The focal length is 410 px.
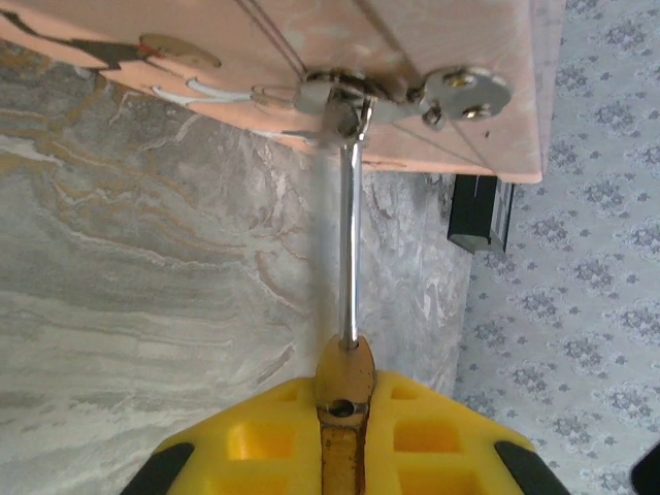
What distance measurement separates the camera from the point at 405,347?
329 mm

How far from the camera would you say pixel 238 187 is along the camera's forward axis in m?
0.13

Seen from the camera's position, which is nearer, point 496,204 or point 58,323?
point 58,323

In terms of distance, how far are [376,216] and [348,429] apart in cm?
17.5

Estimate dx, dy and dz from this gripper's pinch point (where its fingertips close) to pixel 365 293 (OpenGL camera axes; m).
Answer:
(0.017, 0.008, -0.147)

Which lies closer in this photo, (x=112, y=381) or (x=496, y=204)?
(x=112, y=381)

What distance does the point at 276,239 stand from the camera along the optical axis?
154 mm

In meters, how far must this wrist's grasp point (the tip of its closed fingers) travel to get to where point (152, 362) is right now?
0.05

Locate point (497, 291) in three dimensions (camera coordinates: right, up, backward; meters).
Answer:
(0.259, -0.069, -0.642)

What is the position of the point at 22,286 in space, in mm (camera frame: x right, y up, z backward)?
(-62, -8, -80)

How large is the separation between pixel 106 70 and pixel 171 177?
31 mm

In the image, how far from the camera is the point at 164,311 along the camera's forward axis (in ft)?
0.36

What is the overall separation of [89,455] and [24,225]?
0.06 meters

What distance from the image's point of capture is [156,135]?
0.10 metres

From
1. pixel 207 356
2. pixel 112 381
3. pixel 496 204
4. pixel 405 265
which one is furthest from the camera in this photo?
pixel 496 204

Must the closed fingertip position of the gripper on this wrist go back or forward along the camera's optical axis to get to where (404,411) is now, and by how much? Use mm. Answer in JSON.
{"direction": "back", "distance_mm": 21}

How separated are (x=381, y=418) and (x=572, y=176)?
65.1cm

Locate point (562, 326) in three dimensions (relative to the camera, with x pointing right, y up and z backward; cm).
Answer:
(33.9, -11.7, -59.9)

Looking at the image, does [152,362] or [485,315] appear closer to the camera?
[152,362]

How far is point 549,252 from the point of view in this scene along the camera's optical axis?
2.008 ft

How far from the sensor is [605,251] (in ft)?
1.90

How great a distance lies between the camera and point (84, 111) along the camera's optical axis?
86 mm

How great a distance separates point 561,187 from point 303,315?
1.878 ft

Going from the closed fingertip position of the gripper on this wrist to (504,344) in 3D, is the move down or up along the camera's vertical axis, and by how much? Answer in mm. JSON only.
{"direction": "down", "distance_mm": 117}

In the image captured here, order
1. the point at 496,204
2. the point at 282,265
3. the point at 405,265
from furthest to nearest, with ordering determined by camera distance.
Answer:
the point at 496,204
the point at 405,265
the point at 282,265

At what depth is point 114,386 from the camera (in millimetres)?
100

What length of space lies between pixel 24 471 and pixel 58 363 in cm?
2.2
